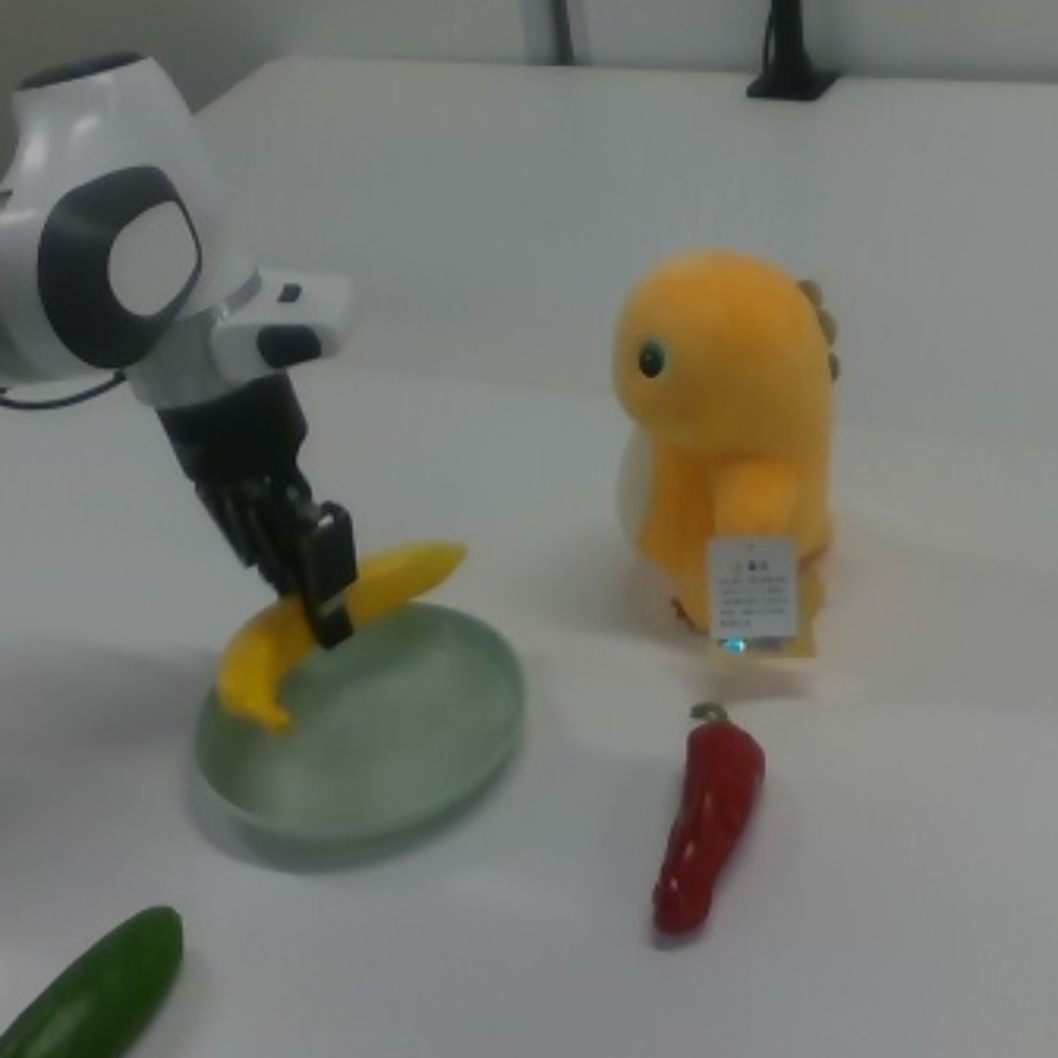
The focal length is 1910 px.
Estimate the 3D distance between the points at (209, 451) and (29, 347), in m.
0.155
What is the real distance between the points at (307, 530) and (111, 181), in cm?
22.2
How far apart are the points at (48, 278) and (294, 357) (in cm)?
16.1
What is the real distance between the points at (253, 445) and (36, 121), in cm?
20.8
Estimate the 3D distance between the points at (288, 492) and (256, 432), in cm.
4.1
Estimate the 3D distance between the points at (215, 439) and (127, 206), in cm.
16.4
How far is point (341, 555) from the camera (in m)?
1.060
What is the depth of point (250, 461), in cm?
103.5
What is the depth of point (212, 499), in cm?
112.5
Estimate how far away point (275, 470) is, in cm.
104.3
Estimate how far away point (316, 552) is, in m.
1.041
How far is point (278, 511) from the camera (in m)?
1.053
